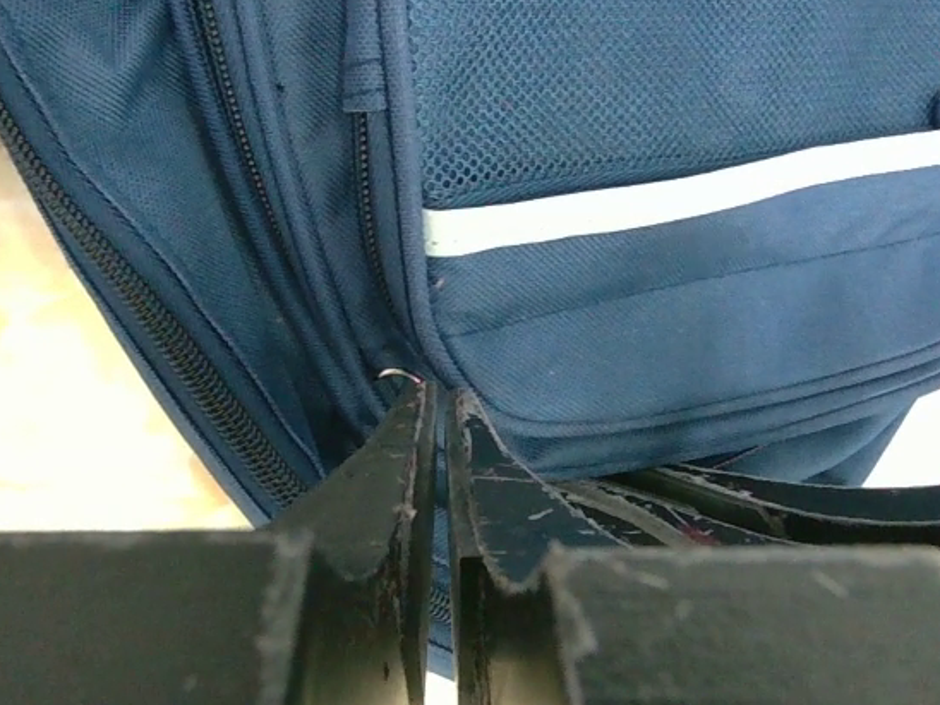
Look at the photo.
Robot hand: nearer to the grey reflective strip @ [470, 230] or to the bag @ [608, 162]? -> The grey reflective strip.
Work out how far left or right the zipper @ [163, 330] is from the claw. Answer in centimeters. -> 5.3 cm to the left.
Range to the zipper @ [163, 330] in centimeters? -> 14.5 cm.
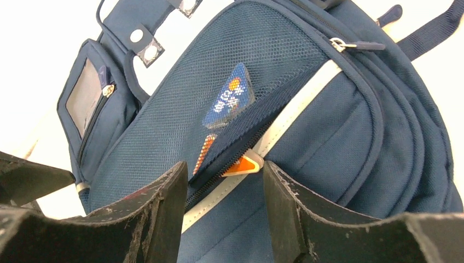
Robot hand: nearer to the zipper @ [108, 87] or to the bag @ [292, 89]? -> The bag.
Work out how far left or right the blue card @ [236, 97] is from the claw. Answer in centimeters. -> 0.7 cm to the right.
Range to the blue card @ [236, 97] in centimeters? -> 15.5 cm.
